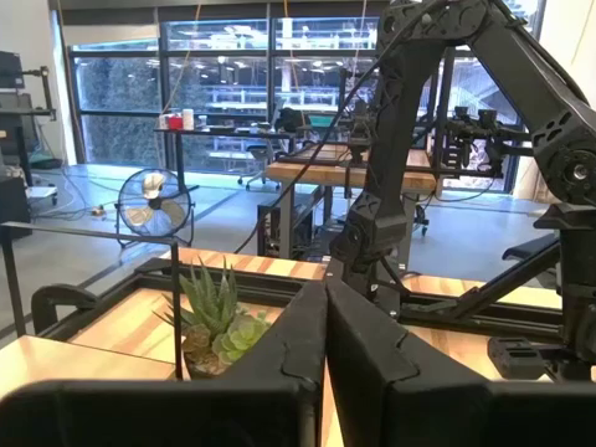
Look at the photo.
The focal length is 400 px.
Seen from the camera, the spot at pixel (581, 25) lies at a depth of 11 ft.
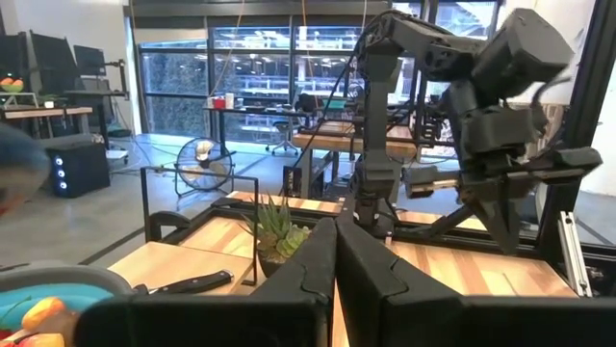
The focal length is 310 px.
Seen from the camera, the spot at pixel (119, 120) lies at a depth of 15 ft.
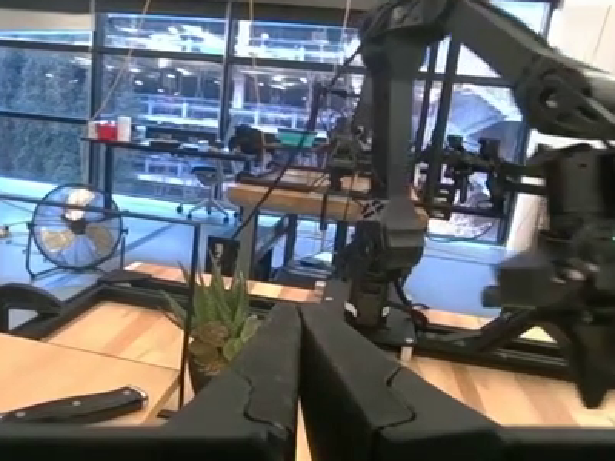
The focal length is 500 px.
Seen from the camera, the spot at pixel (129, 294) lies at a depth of 2 ft.
